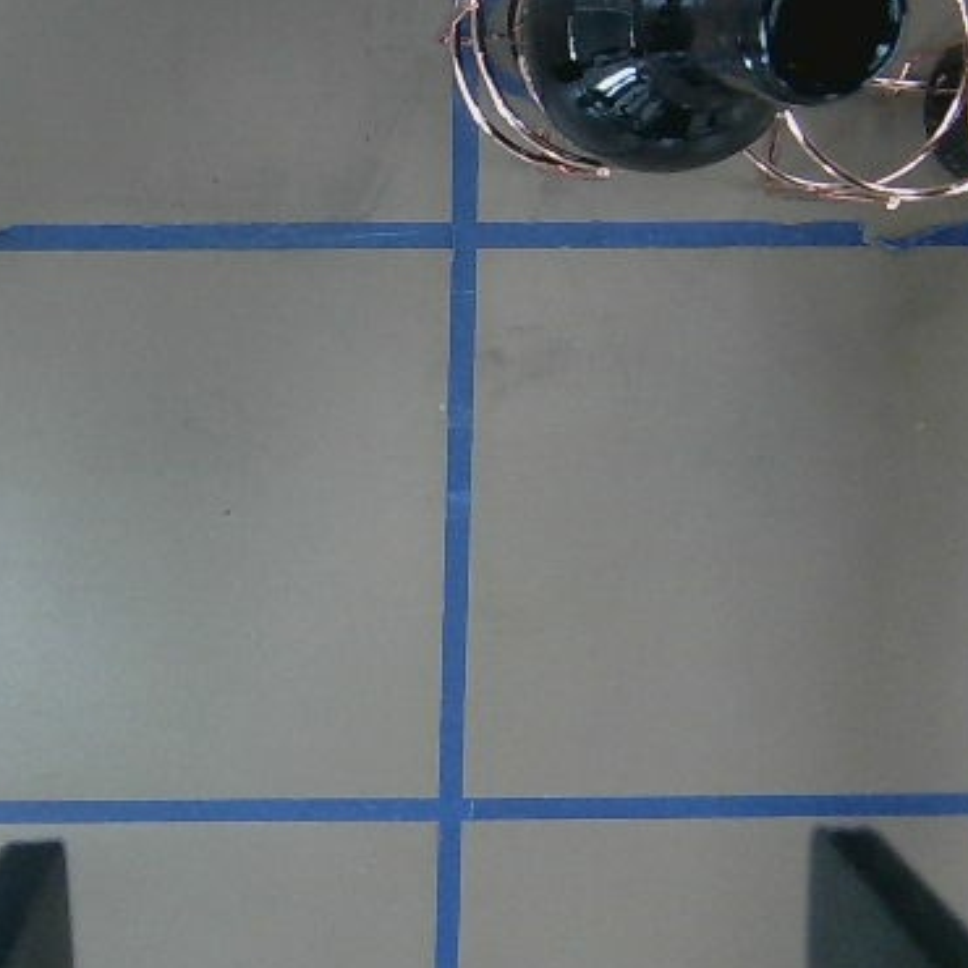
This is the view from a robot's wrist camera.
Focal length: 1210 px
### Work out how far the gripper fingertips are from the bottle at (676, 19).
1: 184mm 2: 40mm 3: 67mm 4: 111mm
1: 184mm

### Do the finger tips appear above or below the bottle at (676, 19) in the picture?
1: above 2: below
2: below

